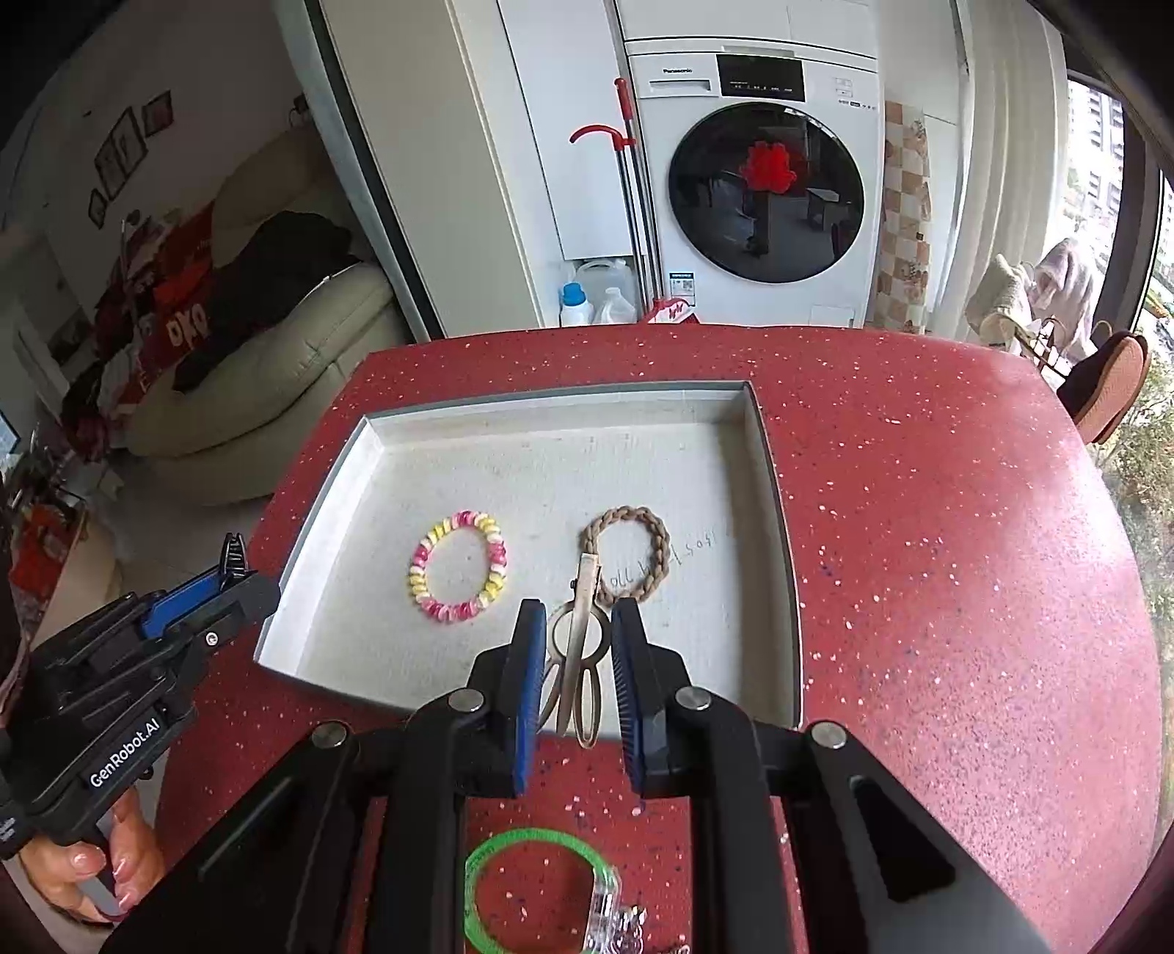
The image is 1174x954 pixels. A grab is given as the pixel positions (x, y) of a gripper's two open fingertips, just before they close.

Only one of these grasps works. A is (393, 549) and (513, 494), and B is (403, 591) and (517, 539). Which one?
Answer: B

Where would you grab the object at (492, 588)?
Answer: [[396, 568], [531, 557]]

